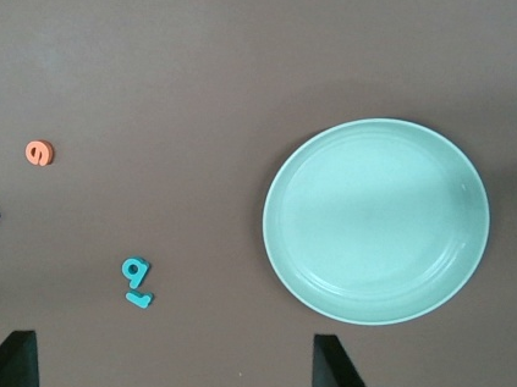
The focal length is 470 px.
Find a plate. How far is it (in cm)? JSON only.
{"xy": [377, 213], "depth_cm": 44.6}
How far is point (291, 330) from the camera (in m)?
0.49
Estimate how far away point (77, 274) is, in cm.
51.6
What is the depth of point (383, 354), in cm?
48.0
